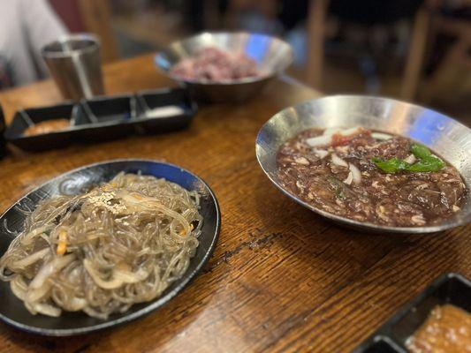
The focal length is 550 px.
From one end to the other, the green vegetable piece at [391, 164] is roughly 0.034 m.
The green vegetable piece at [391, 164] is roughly 0.013 m across.
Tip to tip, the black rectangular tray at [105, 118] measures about 0.225 m.
